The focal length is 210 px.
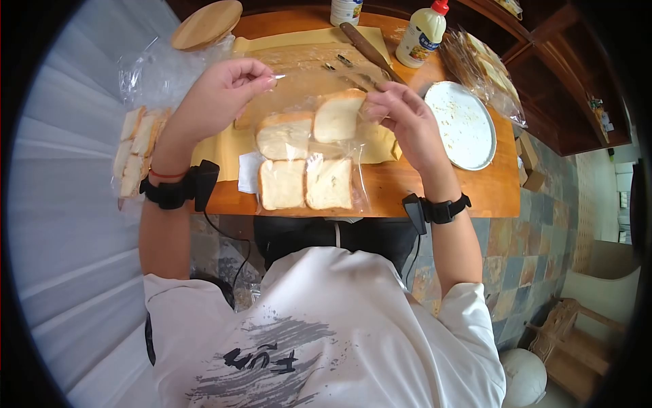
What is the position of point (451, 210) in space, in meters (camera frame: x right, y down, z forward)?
(0.193, -0.002, 0.287)

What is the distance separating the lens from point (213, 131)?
0.602 ft

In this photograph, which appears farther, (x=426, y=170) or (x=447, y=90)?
(x=447, y=90)

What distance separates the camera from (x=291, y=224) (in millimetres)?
569

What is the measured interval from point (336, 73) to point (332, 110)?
0.538 feet

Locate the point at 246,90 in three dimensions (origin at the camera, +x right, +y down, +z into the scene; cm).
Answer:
(-9.0, -13.3, 19.0)

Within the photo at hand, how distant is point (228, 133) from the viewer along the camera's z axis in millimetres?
382

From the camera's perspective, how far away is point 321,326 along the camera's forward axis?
271mm

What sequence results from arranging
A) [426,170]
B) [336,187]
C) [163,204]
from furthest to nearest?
[336,187], [426,170], [163,204]

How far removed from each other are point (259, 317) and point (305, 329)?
69 mm

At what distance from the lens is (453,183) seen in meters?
0.279

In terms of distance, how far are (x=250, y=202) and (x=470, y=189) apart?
0.502 meters

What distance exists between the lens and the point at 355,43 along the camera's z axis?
0.370 m

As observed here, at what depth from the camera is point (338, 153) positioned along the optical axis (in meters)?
0.369

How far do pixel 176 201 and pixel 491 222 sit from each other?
171.4 cm

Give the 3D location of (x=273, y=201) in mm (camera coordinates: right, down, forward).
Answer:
(-103, -19, 383)

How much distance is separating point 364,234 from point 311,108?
1.739 ft

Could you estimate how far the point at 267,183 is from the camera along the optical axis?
1.224 feet

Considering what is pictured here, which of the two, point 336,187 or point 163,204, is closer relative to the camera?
point 163,204

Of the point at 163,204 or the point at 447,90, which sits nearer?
the point at 163,204

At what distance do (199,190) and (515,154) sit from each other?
2.561 feet

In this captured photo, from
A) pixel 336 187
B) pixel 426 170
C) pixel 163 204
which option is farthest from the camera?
pixel 336 187

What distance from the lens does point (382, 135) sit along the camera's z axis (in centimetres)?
40.3
